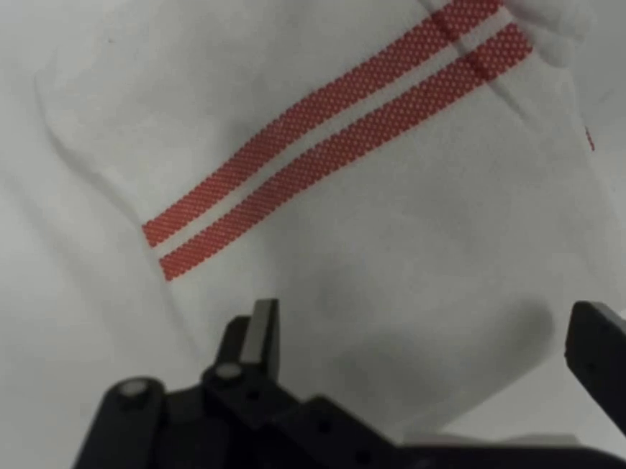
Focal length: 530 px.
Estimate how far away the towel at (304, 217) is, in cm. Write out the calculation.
True size ~ 18.0 cm
Endpoints: (128, 217), (615, 217)
Apparent size = 615 - 128 = 487 px
Depth = focal length * true size / apparent size = 530 * 18.0 / 487 = 19.6 cm
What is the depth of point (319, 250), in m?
0.191
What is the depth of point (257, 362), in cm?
12.0
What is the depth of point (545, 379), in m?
0.224
